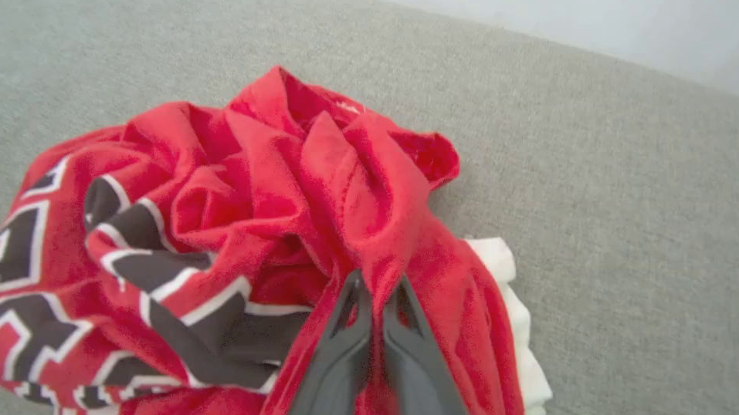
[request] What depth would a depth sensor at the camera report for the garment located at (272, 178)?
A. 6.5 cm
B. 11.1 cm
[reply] B
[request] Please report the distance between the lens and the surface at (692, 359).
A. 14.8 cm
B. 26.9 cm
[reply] A
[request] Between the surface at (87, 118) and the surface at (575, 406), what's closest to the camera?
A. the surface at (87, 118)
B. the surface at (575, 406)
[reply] B
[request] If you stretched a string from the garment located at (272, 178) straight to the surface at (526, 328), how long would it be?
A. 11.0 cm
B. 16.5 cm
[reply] A
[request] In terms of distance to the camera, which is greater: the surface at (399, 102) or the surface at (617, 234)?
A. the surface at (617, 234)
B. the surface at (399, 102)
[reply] B
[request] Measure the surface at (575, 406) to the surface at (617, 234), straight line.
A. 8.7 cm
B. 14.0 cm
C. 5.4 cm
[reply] A
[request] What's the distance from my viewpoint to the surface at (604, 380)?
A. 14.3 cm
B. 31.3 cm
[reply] A
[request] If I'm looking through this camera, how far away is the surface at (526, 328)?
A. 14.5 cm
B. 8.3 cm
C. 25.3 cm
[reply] A
